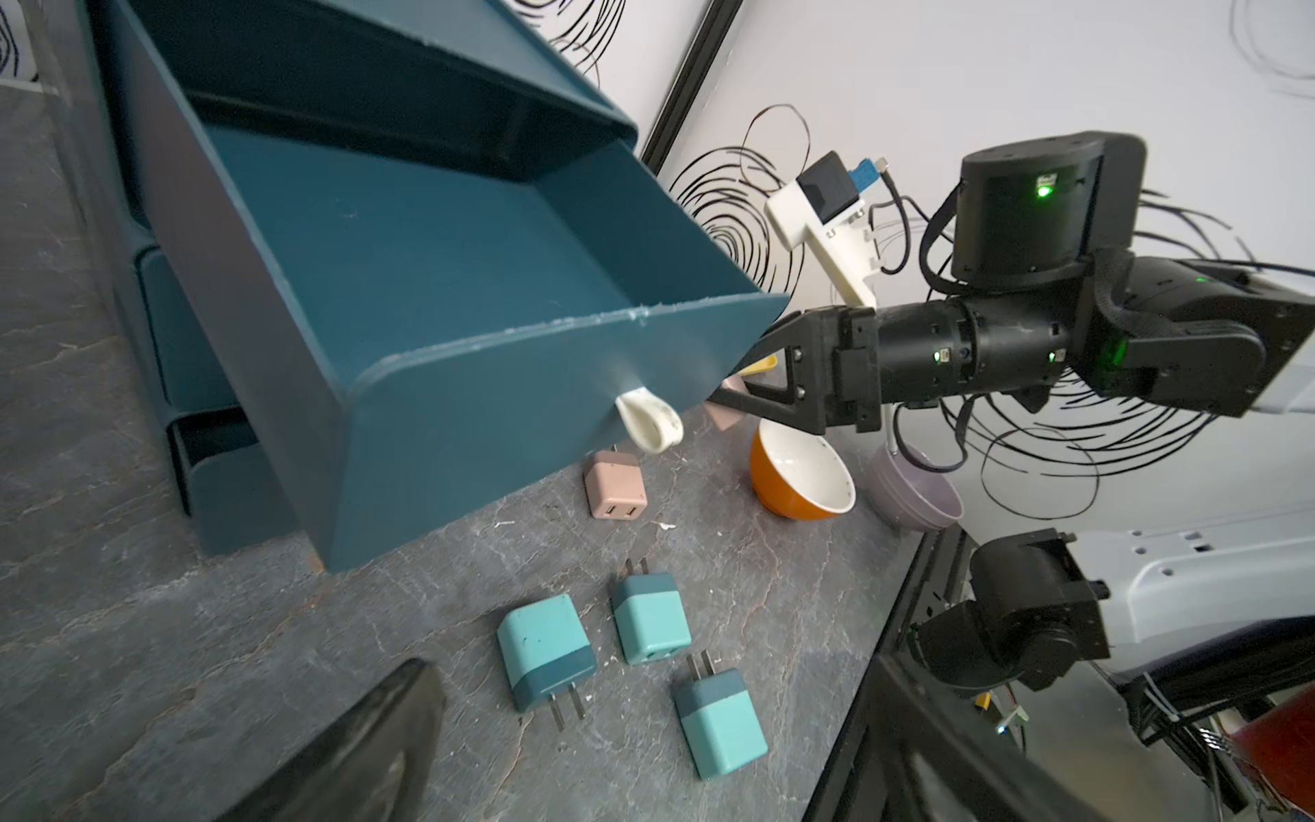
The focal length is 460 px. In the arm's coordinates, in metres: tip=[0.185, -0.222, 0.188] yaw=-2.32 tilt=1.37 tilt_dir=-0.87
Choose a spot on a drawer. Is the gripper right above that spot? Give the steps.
Drawer: at (435, 258)
Going straight down, the gripper lands: below the image
Gap right in the image: about -0.092 m
Gap up in the image: about 0.153 m
Image right, in the arm's axes = (cos(yaw), sin(yaw)) = (cos(-2.32), sin(-2.32)) = (-0.681, -0.732)
Image up, in the arm's axes = (-sin(yaw), cos(yaw)) = (0.732, -0.681)
Move = gap right * image right + gap up * image up = -0.092 * (-0.681, -0.732) + 0.153 * (0.732, -0.681) = (0.175, -0.037) m
Target = tip + move = (0.185, -0.222) + (0.175, -0.037) = (0.360, -0.259) m
Length of the move = sqrt(0.175^2 + (-0.037)^2) = 0.179 m
Lined up (within 0.02 m)? 0.179 >= 0.02, so no
